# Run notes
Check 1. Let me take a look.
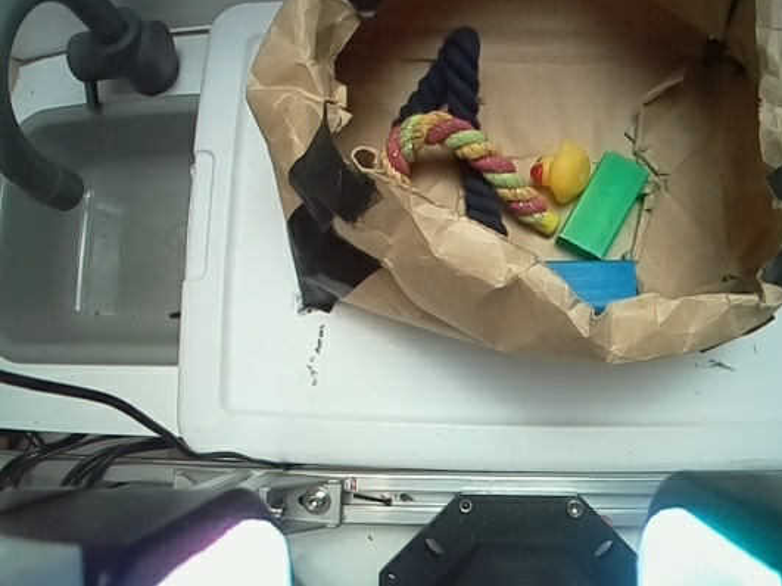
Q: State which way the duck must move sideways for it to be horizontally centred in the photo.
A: left
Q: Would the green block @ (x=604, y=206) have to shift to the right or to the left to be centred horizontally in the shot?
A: left
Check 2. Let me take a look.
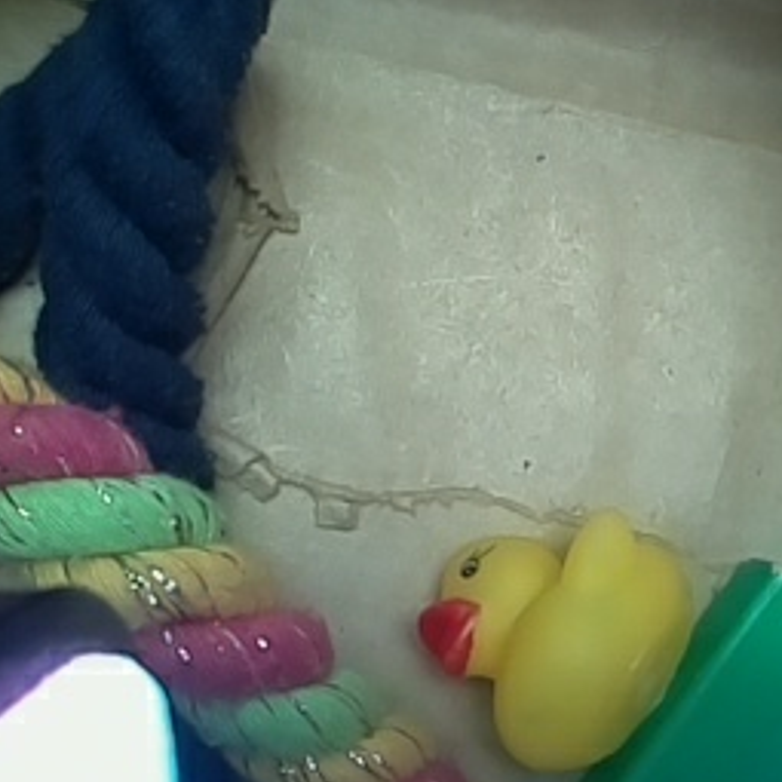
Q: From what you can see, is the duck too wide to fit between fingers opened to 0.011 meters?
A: yes
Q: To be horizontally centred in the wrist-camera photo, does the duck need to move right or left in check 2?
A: left
